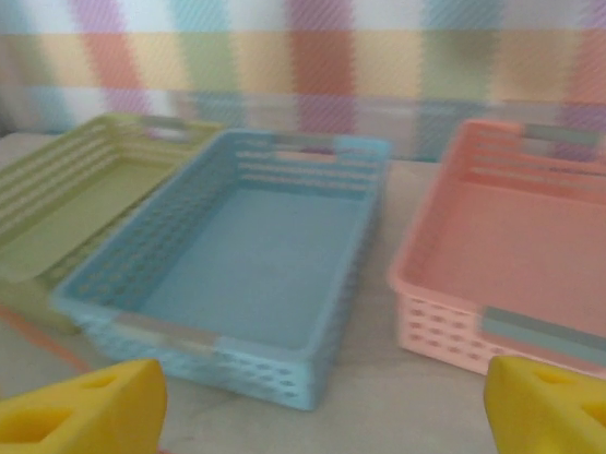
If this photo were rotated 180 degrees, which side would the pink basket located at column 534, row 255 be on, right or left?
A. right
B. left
B
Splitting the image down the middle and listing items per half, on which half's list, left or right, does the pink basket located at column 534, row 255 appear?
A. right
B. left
A
